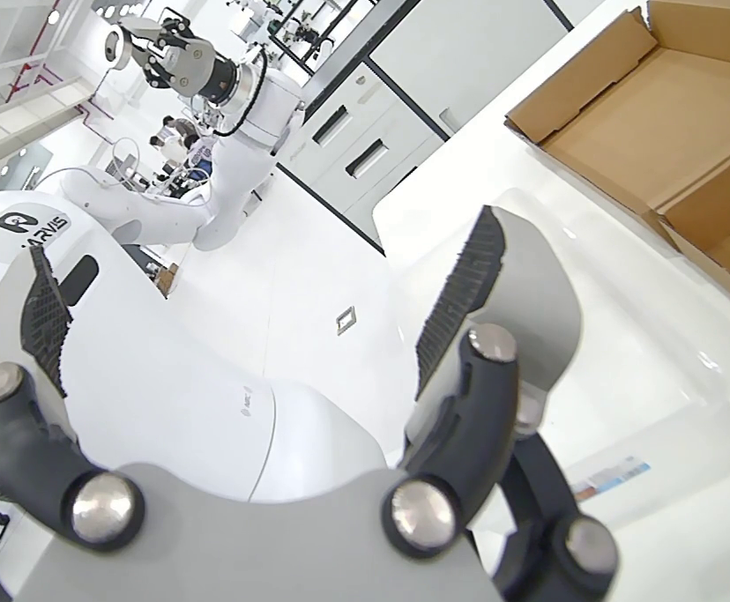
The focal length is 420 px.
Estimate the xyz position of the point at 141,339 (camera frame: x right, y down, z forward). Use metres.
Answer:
(-0.226, 0.044, 0.401)

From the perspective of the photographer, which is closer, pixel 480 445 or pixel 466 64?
pixel 480 445

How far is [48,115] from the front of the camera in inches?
185.02

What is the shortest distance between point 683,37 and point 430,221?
1.399 feet

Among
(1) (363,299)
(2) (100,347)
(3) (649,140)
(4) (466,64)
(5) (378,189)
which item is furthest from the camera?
(1) (363,299)

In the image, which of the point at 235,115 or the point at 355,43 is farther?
the point at 355,43

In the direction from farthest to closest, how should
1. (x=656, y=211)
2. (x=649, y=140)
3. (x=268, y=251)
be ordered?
1. (x=268, y=251)
2. (x=649, y=140)
3. (x=656, y=211)

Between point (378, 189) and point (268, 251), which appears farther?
point (268, 251)

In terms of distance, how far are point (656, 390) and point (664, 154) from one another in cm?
27.3

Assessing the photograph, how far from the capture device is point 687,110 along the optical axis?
515mm

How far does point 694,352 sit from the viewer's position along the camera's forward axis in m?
0.395

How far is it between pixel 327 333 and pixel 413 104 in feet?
4.528

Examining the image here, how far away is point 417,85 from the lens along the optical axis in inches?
39.32

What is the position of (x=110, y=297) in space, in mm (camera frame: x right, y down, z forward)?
(-253, 3, 383)

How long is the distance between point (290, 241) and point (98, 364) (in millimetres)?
3039

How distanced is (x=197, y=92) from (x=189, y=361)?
33.0 centimetres

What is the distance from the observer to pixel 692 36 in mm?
533

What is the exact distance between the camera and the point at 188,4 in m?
4.804

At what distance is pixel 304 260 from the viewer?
9.632 feet

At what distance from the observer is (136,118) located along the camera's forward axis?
4925mm

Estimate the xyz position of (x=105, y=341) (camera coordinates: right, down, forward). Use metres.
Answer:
(-0.241, 0.043, 0.362)

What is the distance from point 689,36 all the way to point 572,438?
50.8cm

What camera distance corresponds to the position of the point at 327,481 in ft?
1.599
